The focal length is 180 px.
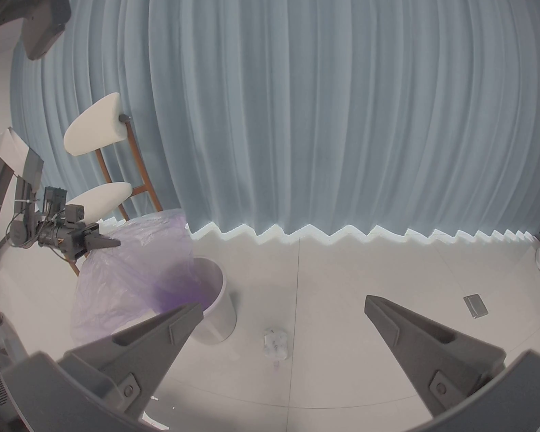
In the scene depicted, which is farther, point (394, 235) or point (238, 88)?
point (394, 235)

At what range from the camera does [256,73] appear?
0.559 metres

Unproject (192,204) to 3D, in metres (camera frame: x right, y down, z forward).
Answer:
(-0.410, -0.059, 0.901)

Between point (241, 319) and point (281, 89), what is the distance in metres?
0.822

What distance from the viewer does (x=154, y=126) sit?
723 millimetres

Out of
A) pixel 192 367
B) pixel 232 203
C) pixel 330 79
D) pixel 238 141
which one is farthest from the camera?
pixel 232 203

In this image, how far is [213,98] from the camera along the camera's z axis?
0.638 m

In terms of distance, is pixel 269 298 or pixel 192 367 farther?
pixel 269 298

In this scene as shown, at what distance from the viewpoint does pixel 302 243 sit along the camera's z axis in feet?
2.734

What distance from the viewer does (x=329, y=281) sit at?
642mm

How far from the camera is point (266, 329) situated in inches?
20.39

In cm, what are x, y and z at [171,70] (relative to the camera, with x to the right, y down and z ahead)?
(-42.2, -59.8, 56.0)

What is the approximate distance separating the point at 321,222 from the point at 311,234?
0.082m

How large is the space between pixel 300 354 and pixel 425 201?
0.850 m

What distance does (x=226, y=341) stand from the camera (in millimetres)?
493

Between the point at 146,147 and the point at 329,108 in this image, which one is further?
the point at 146,147

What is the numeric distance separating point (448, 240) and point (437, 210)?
0.681ft

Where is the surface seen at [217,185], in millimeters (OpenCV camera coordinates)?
(-255, -143, 836)

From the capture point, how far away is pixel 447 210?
645 millimetres

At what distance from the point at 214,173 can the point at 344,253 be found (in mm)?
699

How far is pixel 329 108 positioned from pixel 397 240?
0.700m

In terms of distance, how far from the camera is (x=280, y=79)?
1.769 feet

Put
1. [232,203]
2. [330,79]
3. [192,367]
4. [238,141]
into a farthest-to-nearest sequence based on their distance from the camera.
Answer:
[232,203] > [238,141] > [330,79] > [192,367]
